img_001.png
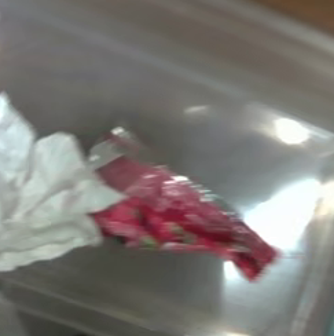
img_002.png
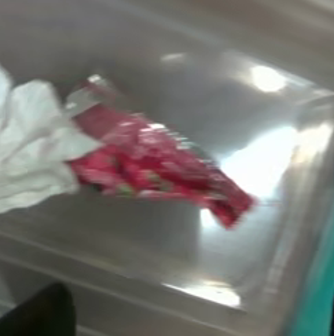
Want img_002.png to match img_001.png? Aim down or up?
up
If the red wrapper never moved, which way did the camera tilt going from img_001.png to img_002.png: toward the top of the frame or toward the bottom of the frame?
toward the bottom of the frame
